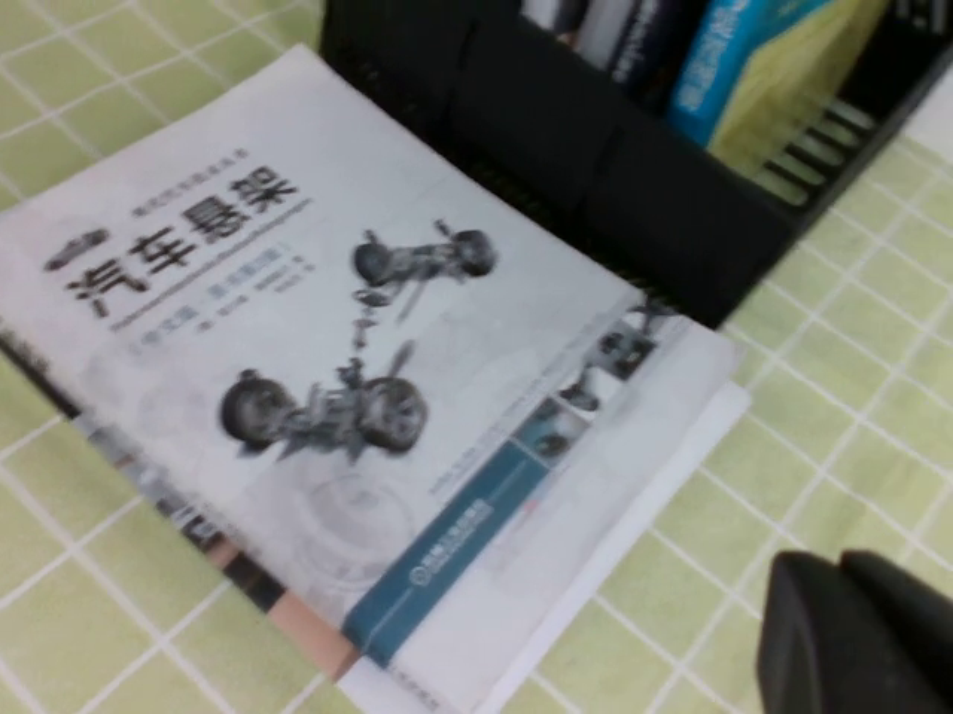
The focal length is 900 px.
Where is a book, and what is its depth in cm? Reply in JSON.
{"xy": [408, 397], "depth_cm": 34.6}
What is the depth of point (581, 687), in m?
0.326
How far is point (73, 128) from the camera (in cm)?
44.1
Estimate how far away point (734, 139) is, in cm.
42.9
